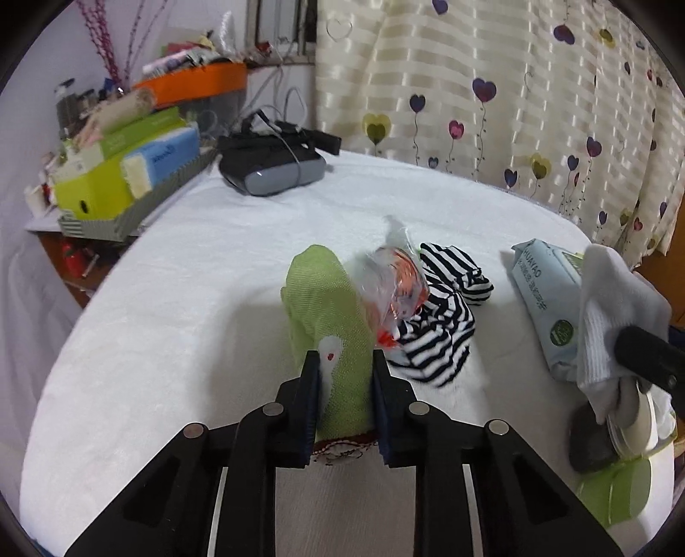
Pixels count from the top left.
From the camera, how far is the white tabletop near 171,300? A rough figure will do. 7 inches
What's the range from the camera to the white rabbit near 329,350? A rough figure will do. 4 inches
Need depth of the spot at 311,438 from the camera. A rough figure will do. 3 inches
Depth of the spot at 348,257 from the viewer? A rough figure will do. 10 inches
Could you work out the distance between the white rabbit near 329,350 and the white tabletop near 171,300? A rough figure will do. 6 inches
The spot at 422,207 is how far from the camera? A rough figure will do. 13 inches
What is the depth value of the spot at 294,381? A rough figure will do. 4 inches
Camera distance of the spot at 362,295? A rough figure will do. 6 inches
